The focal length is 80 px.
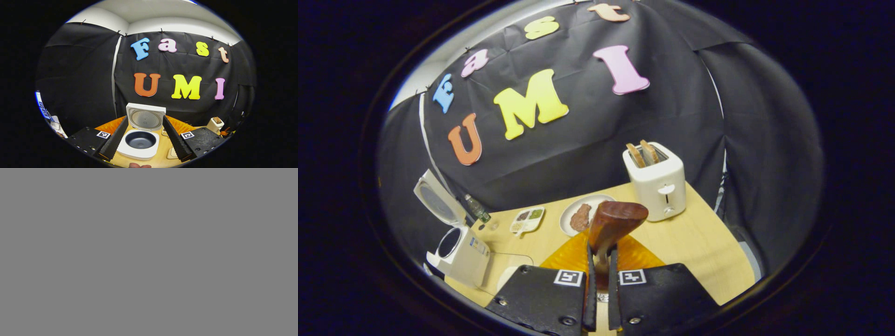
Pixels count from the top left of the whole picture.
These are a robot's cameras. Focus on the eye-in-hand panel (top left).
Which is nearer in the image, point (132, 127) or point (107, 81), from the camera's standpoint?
point (132, 127)

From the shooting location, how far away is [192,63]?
0.667 metres

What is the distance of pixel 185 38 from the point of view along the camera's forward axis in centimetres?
64.9

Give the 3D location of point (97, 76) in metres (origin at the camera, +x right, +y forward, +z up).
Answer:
(-0.557, 0.660, 0.108)

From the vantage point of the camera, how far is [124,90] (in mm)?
853

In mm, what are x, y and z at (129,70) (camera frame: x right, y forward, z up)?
(-233, 857, 203)

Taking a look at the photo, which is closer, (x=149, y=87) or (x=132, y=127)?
(x=132, y=127)

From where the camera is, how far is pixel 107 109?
2.604ft

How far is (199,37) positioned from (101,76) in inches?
51.75

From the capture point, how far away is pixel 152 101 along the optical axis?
0.792 meters

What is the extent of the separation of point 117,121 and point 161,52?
848 mm

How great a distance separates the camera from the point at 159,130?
0.390m

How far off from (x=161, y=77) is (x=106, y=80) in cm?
63.6

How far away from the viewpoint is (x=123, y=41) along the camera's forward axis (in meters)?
0.846

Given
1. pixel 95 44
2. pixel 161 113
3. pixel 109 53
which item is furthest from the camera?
pixel 109 53

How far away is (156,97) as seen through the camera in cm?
78.5

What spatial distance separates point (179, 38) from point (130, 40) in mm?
652
